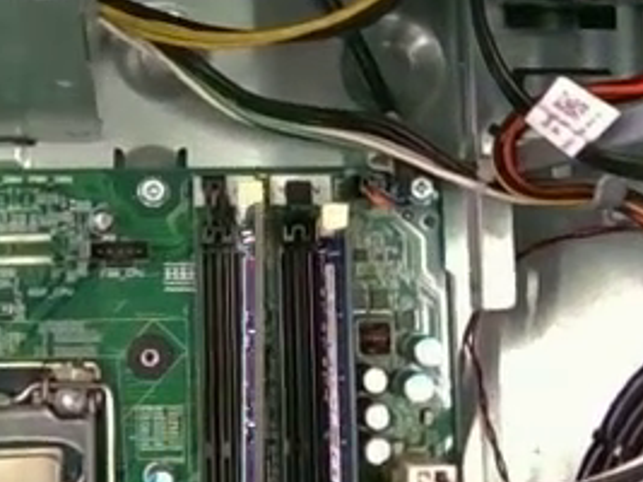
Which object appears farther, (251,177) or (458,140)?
(458,140)

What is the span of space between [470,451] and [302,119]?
0.104 meters

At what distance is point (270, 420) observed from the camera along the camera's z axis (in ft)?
0.810

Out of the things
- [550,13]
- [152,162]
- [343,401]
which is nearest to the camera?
[343,401]

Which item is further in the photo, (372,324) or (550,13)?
(550,13)

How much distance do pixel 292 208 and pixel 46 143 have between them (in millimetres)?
69

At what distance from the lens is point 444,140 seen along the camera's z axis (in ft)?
0.911

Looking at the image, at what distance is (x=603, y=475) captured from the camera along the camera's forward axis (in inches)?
8.51

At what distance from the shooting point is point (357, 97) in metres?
0.273

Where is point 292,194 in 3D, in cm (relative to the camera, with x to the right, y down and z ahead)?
(-0.7, -1.2, 23.8)

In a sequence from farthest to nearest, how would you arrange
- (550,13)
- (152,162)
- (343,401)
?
1. (550,13)
2. (152,162)
3. (343,401)

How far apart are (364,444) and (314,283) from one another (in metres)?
0.043

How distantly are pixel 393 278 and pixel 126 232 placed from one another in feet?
0.237

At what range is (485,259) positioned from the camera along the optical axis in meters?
0.271

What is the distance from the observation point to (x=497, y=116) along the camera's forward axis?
27.5cm

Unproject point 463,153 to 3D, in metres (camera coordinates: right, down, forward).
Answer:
(0.040, -0.025, 0.278)

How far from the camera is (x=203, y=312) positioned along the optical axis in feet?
0.807

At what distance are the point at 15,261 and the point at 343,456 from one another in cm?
9.6

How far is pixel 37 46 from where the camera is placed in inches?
5.95

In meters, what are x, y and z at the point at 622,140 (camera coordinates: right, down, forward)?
(0.059, -0.020, 0.196)

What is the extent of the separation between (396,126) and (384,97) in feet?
0.051

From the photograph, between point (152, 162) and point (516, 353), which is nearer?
point (152, 162)

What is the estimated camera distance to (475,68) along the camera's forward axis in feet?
0.907
